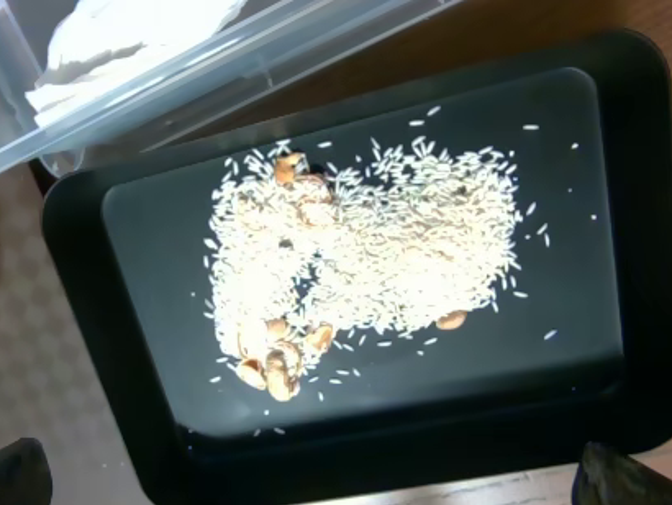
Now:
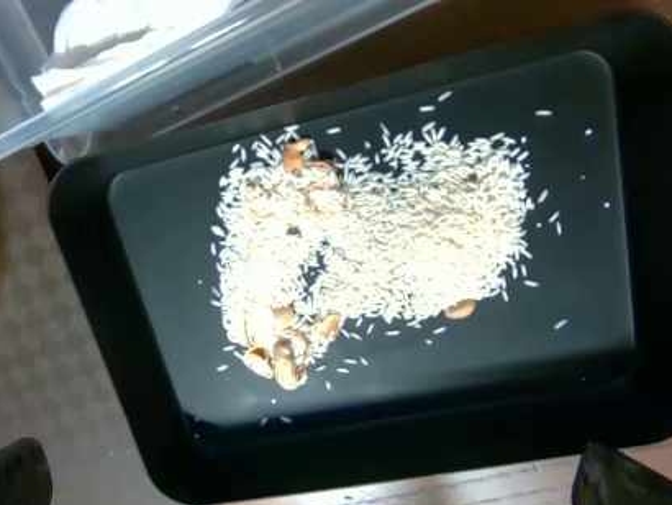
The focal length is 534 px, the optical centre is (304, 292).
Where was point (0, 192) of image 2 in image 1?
out of view
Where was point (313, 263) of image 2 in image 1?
[305, 275]
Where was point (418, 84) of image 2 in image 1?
[408, 99]
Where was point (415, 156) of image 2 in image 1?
[405, 170]
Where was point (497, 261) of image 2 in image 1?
[487, 273]
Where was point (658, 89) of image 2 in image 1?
[641, 104]
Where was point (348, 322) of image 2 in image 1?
[340, 333]
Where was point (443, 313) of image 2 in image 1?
[434, 325]
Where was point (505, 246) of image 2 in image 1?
[495, 258]
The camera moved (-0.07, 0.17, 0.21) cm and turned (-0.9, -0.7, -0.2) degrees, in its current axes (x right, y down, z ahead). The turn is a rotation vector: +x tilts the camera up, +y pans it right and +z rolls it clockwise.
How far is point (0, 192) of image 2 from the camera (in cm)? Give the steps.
In image 1: out of view, so can't triangulate
Estimated depth ~ 28.4 cm
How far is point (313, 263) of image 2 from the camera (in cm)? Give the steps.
In image 1: (305, 275)
Lens distortion: small
With the camera's turn undone = (305, 275) rotated by (0.9, 0.7, 0.2) degrees = (312, 267)
Parallax in y = 267 - 263 = 4 px, too small to triangulate
Estimated depth ~ 27.4 cm
